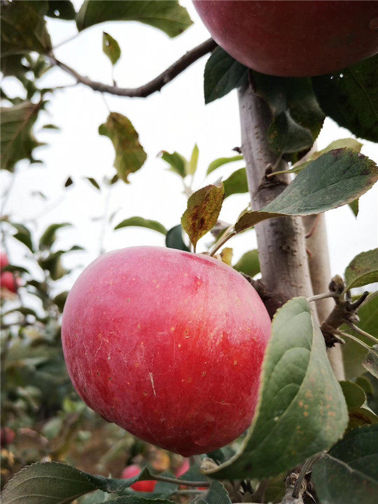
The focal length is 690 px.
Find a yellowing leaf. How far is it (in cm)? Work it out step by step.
Pixel: (123, 144)
Edges: (112, 112), (133, 172)
Size in pixels = √((133 - 112)² + (172 - 112)²) = 64 px
Actual size ≈ 4.4 cm
Depth = focal length × actual size / size in pixels = 690 × 4.4 / 64 = 47.4 cm
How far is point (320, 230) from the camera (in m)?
0.405
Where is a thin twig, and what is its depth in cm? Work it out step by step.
Pixel: (148, 85)
Edges: (51, 63), (214, 48)
Size in pixels = √((214 - 51)² + (63 - 48)²) = 164 px
Actual size ≈ 9.0 cm
Depth = focal length × actual size / size in pixels = 690 × 9.0 / 164 = 37.9 cm
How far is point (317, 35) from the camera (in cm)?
28.4
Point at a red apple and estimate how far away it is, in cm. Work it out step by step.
Pixel: (167, 345)
Edges: (84, 269), (249, 423)
Size in pixels = √((249 - 84)² + (423 - 269)²) = 226 px
Actual size ≈ 9.3 cm
Depth = focal length × actual size / size in pixels = 690 × 9.3 / 226 = 28.4 cm
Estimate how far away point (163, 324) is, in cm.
27.7
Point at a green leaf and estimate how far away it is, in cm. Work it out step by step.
Pixel: (290, 400)
Edges: (268, 476), (307, 302)
Size in pixels = √((307 - 268)² + (476 - 302)²) = 178 px
Actual size ≈ 6.1 cm
Depth = focal length × actual size / size in pixels = 690 × 6.1 / 178 = 23.6 cm
